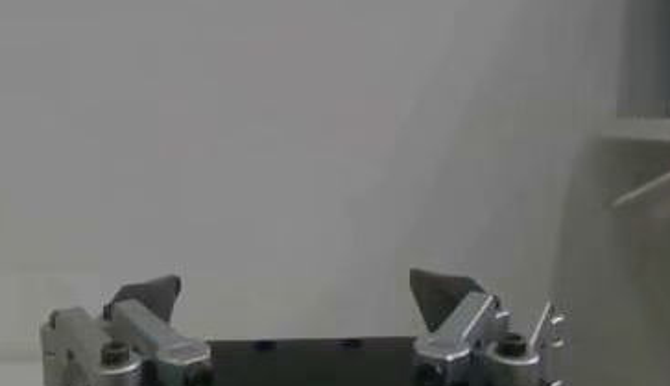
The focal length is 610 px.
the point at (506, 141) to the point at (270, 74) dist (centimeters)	22.8
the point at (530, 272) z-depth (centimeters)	59.3
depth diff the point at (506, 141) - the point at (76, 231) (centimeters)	8.8
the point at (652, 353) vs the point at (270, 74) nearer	point at (270, 74)
